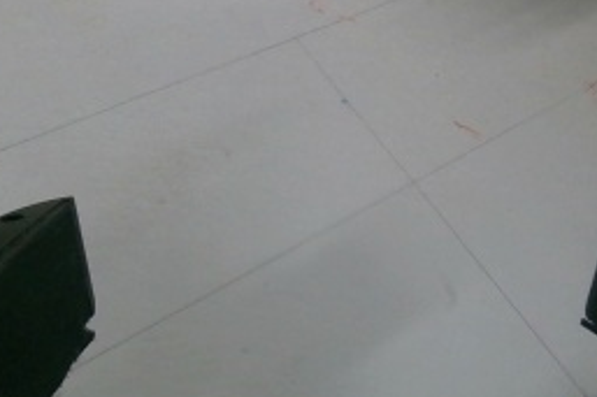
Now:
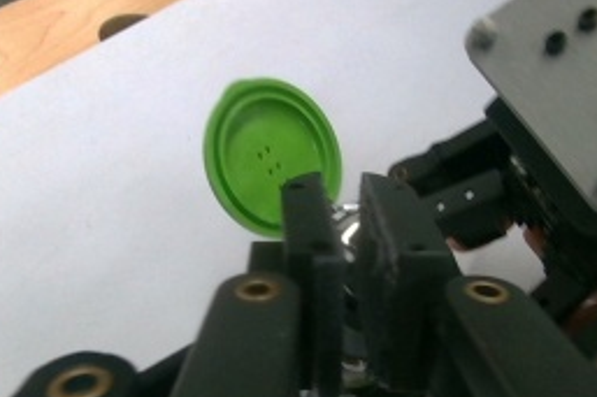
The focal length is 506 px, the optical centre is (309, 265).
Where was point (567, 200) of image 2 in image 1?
out of view
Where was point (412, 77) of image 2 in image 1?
out of view
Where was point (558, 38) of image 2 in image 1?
out of view
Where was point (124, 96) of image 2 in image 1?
out of view
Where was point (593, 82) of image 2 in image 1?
out of view
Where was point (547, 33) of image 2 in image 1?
out of view
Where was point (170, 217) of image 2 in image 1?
out of view
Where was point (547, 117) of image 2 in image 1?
out of view
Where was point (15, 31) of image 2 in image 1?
out of view
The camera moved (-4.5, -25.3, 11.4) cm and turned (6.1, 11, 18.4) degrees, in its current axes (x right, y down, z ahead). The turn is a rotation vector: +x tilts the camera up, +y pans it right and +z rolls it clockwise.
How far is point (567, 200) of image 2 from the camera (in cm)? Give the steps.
Match in image 1: out of view, so can't triangulate
Depth by eye ≈ 12.9 cm
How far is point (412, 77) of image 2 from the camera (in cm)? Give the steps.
Match in image 1: out of view, so can't triangulate
Depth by eye ≈ 34.2 cm
